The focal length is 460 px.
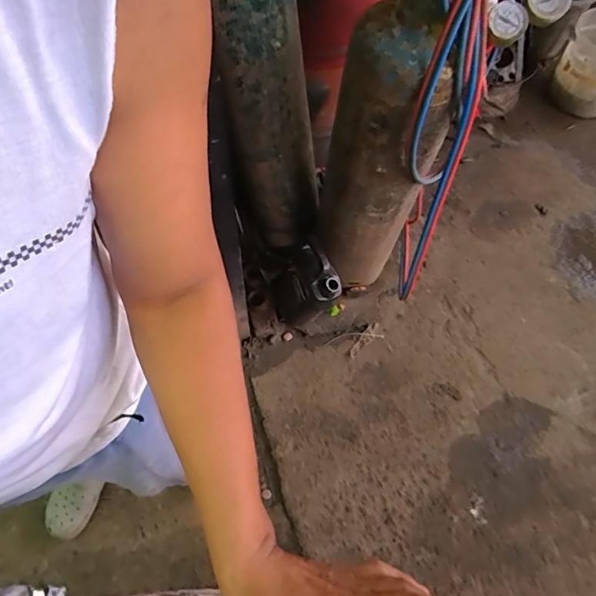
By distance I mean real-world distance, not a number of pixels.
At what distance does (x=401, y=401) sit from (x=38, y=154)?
134.0 cm

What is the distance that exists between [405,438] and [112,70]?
133.0cm

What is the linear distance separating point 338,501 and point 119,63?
1.278 metres

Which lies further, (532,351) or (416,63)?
(532,351)

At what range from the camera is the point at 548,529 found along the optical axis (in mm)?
1269

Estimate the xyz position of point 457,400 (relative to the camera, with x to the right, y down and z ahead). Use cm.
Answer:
(47.1, 30.1, 140.3)

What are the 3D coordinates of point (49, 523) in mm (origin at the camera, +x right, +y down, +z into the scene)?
(-648, 586, 1173)

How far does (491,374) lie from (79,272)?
4.593 feet

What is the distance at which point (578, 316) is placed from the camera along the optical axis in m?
1.533

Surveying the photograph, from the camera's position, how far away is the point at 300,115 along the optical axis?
1156mm

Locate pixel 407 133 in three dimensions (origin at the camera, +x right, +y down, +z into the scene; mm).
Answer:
(218, -329, 910)

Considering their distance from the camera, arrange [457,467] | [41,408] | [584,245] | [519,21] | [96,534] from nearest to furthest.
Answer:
1. [41,408]
2. [519,21]
3. [96,534]
4. [457,467]
5. [584,245]

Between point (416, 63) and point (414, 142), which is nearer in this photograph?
point (416, 63)

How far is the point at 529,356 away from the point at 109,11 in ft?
5.079

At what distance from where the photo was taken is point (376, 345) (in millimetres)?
1476

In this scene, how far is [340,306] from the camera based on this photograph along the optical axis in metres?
1.471

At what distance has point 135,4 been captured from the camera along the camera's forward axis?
184 mm

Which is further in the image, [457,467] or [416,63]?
[457,467]

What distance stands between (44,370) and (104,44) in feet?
0.742

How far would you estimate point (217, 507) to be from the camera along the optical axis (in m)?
0.362

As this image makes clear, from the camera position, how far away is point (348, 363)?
4.751 ft

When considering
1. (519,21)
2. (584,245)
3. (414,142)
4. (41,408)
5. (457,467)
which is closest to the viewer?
(41,408)

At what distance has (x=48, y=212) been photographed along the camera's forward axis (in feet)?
0.722
